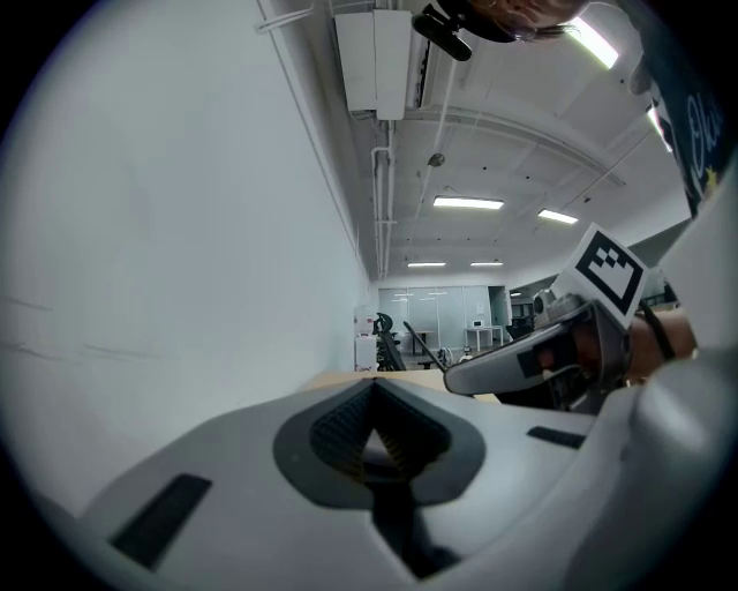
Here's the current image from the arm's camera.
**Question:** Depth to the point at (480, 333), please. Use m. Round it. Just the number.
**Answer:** 4.82

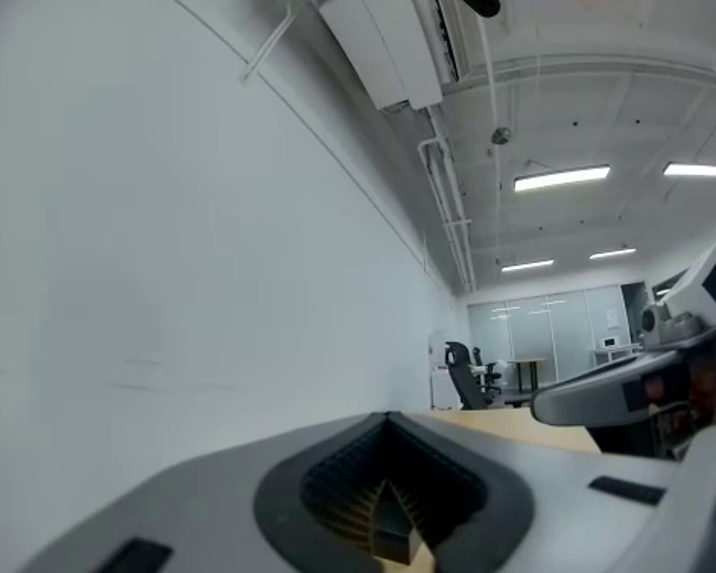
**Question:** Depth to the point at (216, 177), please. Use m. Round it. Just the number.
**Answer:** 0.59

